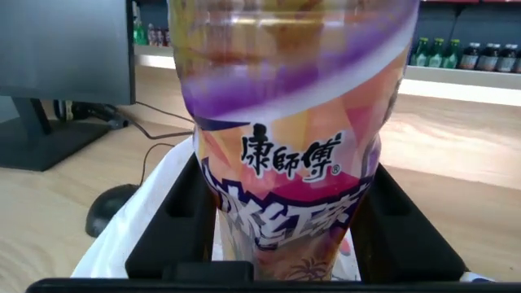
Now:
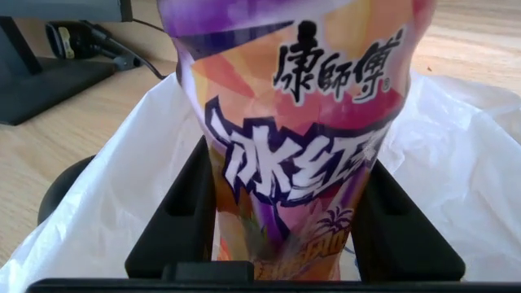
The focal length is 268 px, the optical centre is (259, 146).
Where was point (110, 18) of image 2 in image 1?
[122, 102]
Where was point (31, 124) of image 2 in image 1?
[55, 170]
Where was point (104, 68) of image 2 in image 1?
[101, 129]
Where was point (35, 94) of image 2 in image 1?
[53, 149]
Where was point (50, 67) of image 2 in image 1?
[58, 128]
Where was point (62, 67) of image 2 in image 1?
[67, 127]
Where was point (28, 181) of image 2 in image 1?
[67, 206]
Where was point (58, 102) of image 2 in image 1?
[71, 155]
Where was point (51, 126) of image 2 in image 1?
[71, 172]
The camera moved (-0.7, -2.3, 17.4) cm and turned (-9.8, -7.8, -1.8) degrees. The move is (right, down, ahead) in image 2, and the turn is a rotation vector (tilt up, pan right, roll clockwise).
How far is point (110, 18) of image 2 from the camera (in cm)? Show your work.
Match in image 1: (122, 102)
Lens distortion: small
Corrected for the turn = (122, 102) rotated by (9.8, 7.8, 1.8) degrees = (163, 53)
Parallax in x = 163 - 110 = 53 px
Pixels from centre = 163 - 259 = -96 px
Depth = (focal length · move right - pixels from centre · move ahead) / parallax = (268 · (-0.7) - (-96) · 17.4) / 53 = (-187.6 - (-1670.4)) / 53 = 1482.8 / 53 = 28.0 cm
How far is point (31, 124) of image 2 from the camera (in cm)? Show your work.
Match in image 1: (55, 170)
Lens distortion: small
Corrected for the turn = (55, 170) rotated by (9.8, 7.8, 1.8) degrees = (107, 119)
Parallax in x = 107 - 31 = 76 px
Pixels from centre = 107 - 259 = -152 px
Depth = (focal length · move right - pixels from centre · move ahead) / parallax = (268 · (-0.7) - (-152) · 17.4) / 76 = (-187.6 - (-2644.8)) / 76 = 2457.2 / 76 = 32.3 cm
